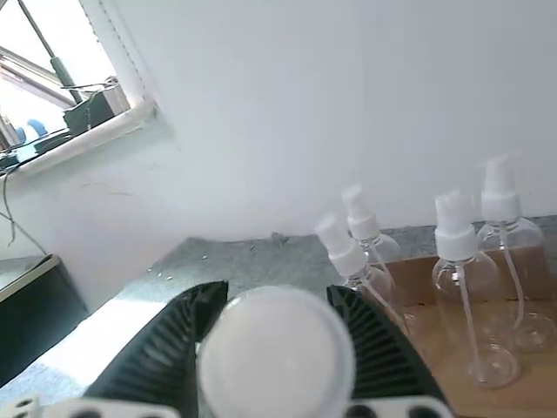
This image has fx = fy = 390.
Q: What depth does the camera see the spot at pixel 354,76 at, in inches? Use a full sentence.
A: From where the picture was taken, the spot at pixel 354,76 is about 21.0 inches away.
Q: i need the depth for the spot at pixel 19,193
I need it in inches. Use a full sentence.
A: Looking through the camera, the spot at pixel 19,193 is about 44.9 inches away.
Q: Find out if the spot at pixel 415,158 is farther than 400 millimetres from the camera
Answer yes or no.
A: yes
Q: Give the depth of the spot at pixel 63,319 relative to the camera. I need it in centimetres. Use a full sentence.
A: The z-distance from the camera to the spot at pixel 63,319 is 129.5 centimetres.
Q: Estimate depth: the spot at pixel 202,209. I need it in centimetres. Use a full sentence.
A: From the lens, the spot at pixel 202,209 is about 80.6 centimetres away.
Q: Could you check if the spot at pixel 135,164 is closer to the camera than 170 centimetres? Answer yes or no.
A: yes
